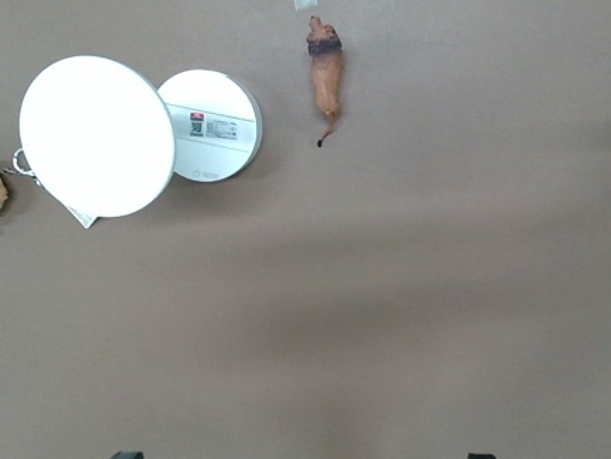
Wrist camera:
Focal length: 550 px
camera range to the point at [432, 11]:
579 mm
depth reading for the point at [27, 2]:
619 mm
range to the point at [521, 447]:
685 mm
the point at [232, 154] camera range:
613 mm
